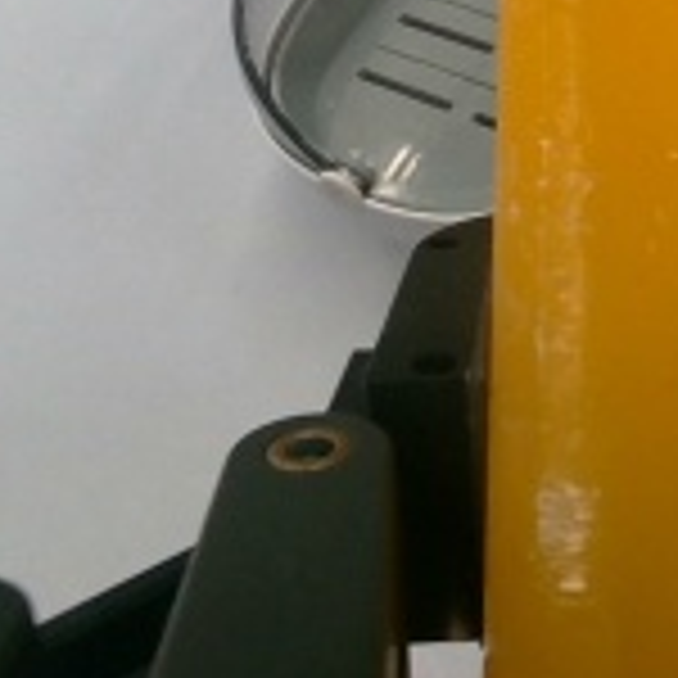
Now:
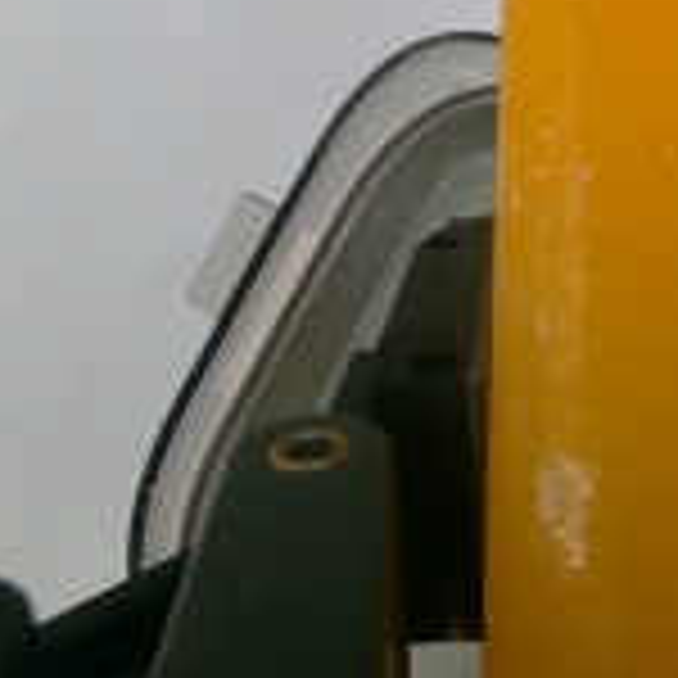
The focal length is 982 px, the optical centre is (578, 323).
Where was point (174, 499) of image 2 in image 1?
out of view
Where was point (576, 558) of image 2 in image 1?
moved
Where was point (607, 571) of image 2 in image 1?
moved
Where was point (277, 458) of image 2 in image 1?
on the gripper
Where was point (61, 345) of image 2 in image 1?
out of view
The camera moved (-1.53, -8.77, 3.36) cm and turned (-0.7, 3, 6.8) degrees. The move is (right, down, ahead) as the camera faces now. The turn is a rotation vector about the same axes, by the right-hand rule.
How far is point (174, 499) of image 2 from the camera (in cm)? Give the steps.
Match in image 1: out of view, so can't triangulate
Estimated depth ≈ 15.3 cm
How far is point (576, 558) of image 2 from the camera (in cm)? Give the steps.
Match in image 1: it moved, so can't triangulate
Estimated depth ≈ 7.1 cm
